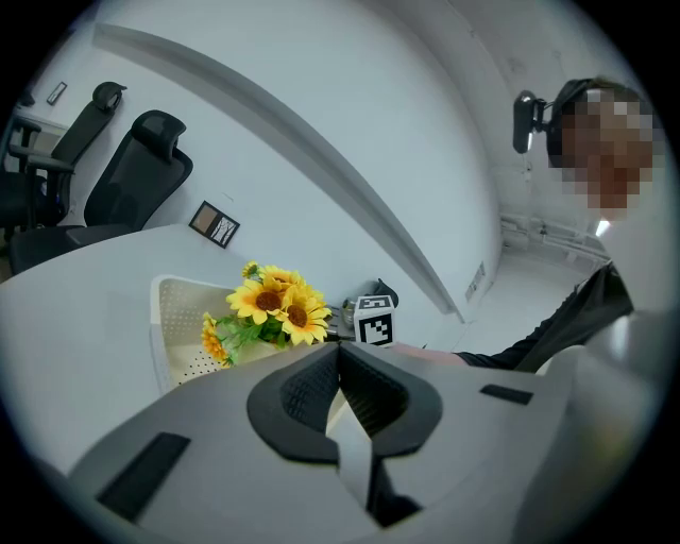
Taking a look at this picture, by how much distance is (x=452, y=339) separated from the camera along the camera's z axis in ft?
6.720

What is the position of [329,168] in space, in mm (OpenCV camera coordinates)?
(-44, -557, 806)

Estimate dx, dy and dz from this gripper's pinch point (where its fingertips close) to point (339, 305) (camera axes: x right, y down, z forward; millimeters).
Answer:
(3, 212, 1012)

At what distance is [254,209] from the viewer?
2.409ft

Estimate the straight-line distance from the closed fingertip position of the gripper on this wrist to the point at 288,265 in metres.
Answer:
0.840

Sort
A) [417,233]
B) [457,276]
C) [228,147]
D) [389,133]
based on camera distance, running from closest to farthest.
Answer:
[228,147], [389,133], [417,233], [457,276]

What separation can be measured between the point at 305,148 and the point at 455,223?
129.2 centimetres

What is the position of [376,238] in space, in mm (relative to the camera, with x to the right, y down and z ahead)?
(265, -205, 1069)

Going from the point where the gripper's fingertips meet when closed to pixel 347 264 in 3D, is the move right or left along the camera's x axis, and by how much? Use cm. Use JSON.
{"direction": "right", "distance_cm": 5.8}

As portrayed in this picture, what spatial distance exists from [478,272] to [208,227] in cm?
269.4

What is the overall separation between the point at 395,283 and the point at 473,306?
1.747m

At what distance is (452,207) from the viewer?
1.103 metres

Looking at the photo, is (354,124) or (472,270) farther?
(472,270)

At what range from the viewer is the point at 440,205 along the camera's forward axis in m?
1.039

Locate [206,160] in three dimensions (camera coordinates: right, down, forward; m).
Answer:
(-0.638, -0.523, 0.559)

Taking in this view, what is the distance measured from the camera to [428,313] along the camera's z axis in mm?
1666

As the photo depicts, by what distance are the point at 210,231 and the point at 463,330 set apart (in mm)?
3151

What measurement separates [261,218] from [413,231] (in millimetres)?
926

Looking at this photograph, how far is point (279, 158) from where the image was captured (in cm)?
69.8

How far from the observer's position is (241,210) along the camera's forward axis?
711 millimetres

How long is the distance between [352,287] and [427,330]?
139.9 cm

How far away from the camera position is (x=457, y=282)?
1.467 metres

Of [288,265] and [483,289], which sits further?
[483,289]

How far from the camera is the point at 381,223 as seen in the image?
1.046m

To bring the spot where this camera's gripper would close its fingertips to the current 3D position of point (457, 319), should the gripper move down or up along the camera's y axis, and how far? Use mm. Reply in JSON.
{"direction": "down", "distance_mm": 699}

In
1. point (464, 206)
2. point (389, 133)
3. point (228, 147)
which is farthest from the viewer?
point (464, 206)

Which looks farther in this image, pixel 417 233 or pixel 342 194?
pixel 417 233
